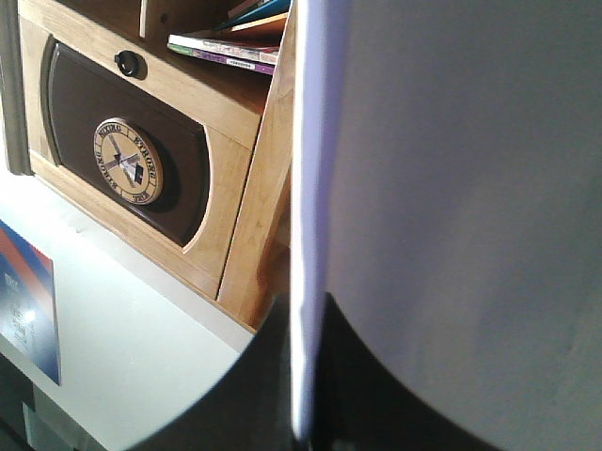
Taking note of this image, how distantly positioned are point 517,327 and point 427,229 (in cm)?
8.2

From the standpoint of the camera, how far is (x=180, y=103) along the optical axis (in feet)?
2.10

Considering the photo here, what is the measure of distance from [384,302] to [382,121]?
0.338 feet

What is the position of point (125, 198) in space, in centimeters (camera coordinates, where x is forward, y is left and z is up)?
(79.4, 30.1, 1.8)

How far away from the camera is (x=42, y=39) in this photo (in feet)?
2.38

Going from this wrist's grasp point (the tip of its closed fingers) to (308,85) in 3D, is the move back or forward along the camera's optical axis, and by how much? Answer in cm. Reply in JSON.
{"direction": "forward", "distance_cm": 2.3}

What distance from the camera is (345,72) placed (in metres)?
0.23

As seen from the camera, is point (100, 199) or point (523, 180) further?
point (100, 199)

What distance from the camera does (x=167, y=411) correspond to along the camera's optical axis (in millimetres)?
1037

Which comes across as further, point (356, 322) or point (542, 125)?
point (542, 125)

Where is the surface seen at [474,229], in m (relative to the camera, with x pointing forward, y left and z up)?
(0.288, -0.108, -0.013)

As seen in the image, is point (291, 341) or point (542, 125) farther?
point (542, 125)

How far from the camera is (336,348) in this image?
0.287 feet

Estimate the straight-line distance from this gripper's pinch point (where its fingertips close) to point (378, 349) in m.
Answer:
0.13

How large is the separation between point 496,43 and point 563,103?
0.06 m

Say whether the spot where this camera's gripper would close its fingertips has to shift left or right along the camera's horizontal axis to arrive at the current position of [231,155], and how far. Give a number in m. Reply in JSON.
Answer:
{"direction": "left", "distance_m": 0.095}

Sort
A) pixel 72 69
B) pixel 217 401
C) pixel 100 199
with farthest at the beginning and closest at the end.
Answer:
pixel 100 199
pixel 72 69
pixel 217 401

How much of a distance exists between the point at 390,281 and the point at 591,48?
0.18 meters

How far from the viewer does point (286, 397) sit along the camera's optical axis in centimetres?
7.7

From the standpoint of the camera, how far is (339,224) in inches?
9.88

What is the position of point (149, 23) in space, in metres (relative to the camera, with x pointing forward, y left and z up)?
(0.632, 0.207, 0.254)

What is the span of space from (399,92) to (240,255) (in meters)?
0.48

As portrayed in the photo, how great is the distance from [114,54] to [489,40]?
21.35 inches

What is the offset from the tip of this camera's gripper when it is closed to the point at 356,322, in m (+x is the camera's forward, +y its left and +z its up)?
(0.106, -0.027, -0.026)

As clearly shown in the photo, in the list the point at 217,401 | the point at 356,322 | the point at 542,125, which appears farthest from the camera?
the point at 542,125

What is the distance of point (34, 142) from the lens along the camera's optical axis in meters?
0.86

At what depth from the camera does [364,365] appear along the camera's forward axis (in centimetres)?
8.2
